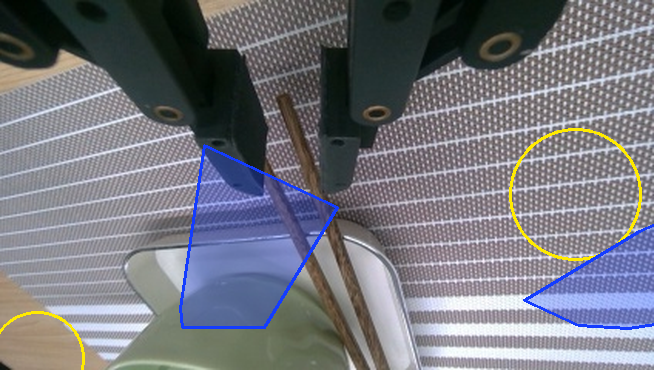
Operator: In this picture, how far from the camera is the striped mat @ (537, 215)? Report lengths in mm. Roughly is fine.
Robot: 133 millimetres
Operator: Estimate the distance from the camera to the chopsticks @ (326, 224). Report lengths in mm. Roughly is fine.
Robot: 128 millimetres
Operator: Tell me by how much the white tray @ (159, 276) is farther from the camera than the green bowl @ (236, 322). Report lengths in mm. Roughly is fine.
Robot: 60 millimetres
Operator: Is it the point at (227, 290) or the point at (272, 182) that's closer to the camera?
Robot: The point at (272, 182)
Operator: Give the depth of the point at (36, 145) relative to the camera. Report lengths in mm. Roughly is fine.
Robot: 169 millimetres
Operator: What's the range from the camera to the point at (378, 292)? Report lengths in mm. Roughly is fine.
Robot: 175 millimetres
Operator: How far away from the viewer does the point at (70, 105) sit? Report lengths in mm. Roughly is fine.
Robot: 150 millimetres
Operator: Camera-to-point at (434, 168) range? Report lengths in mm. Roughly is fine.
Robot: 131 millimetres
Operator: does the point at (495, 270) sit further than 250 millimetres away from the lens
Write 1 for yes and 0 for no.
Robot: 0
